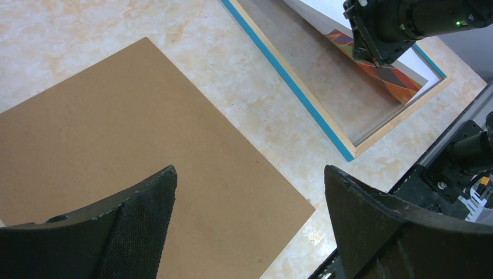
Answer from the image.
Prompt: Would the hand remain short of the plain brown cardboard board near x=125, y=121 following a 13 centimetres forward move along its axis?
Response: Yes.

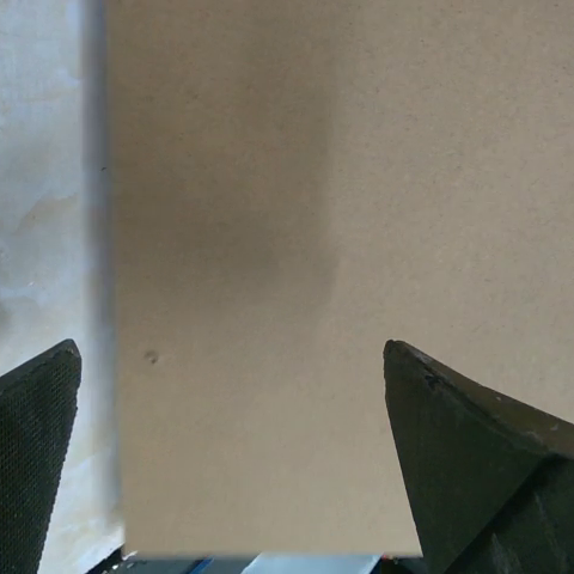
Prompt: Would the hand remain short of the plain brown cardboard board near x=422, y=172 following a 2.3 centimetres forward move along its axis?
Response: Yes.

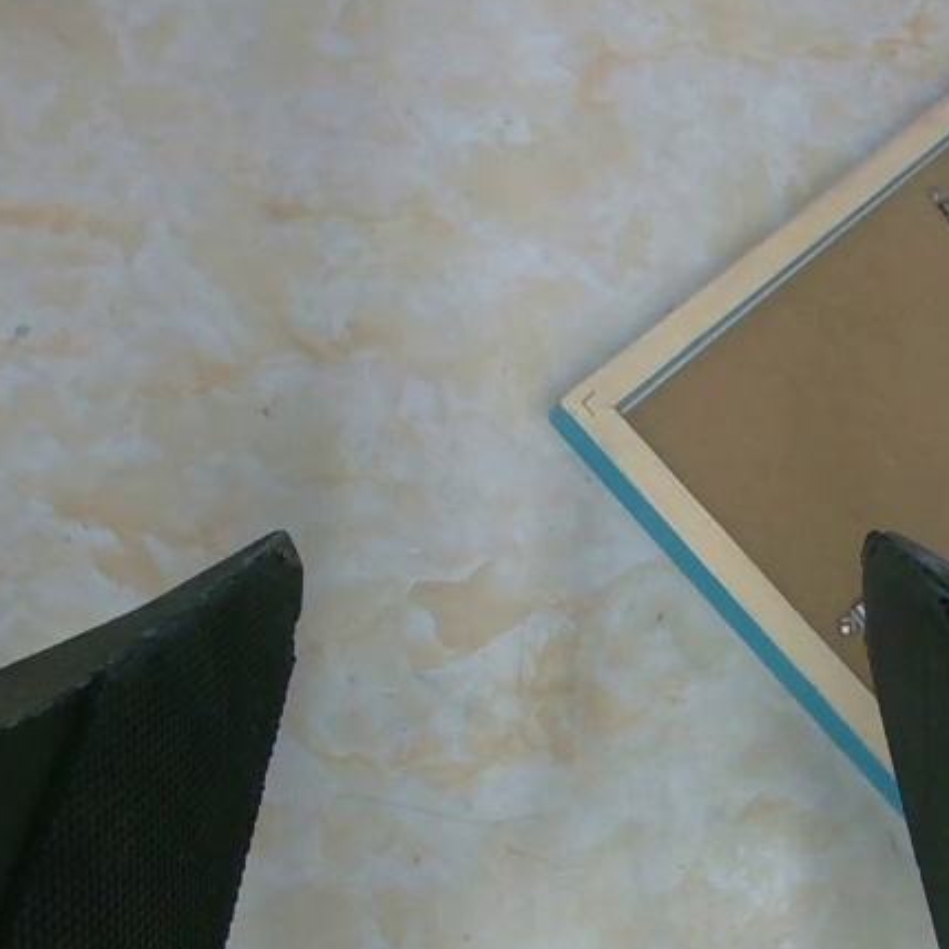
Prompt: Would the hand remain short of the small metal clip near x=947, y=200 following a 47 centimetres forward move along its axis?
Response: No.

